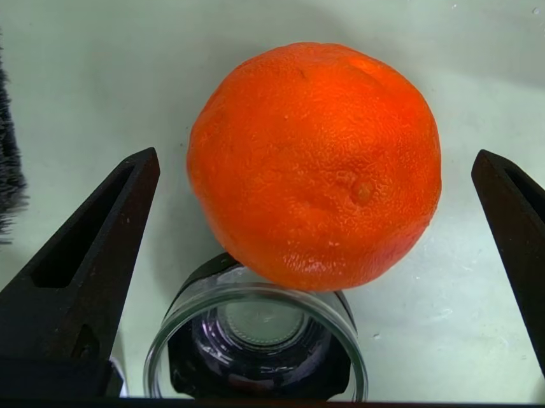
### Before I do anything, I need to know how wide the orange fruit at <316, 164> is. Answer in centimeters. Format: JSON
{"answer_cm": 6.6}

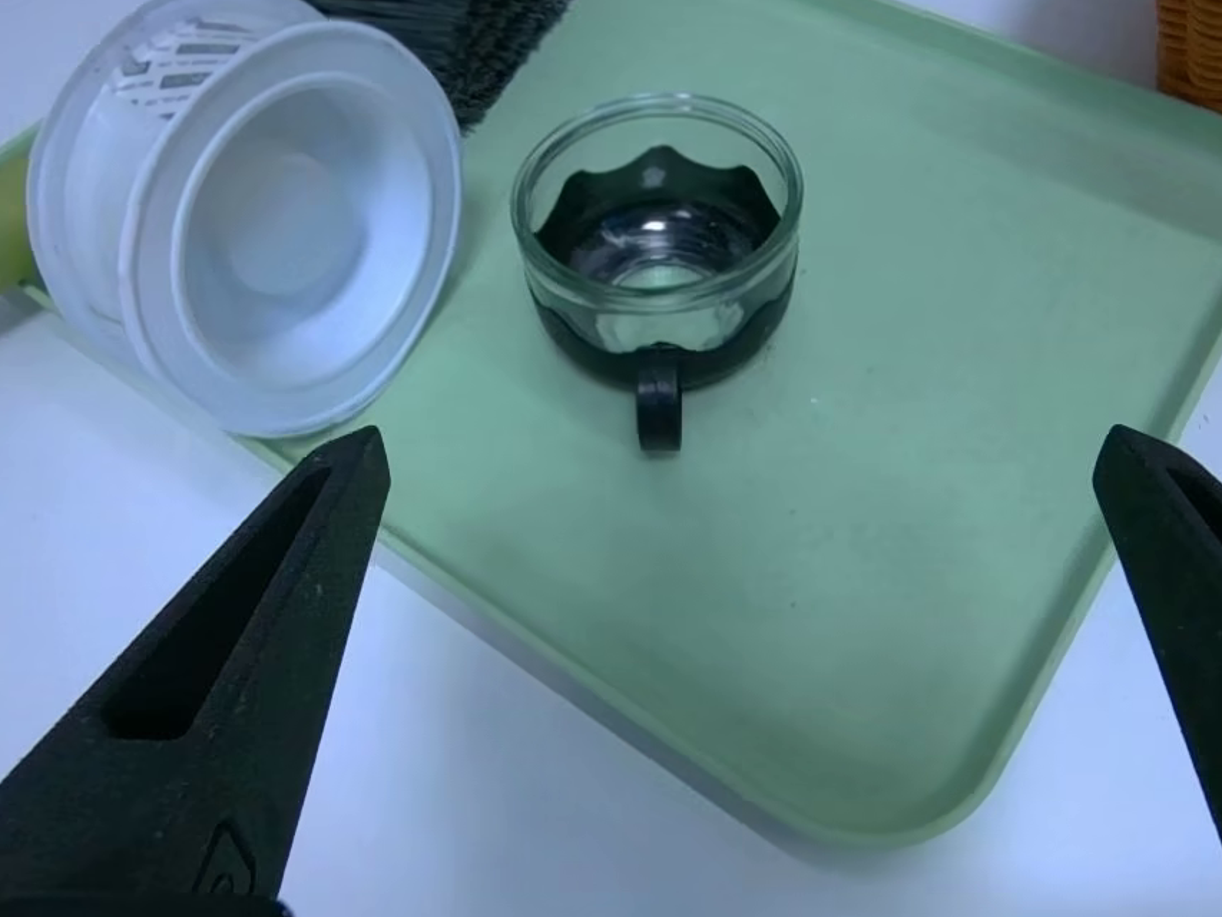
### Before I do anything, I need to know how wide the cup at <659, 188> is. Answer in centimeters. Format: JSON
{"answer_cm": 8.2}

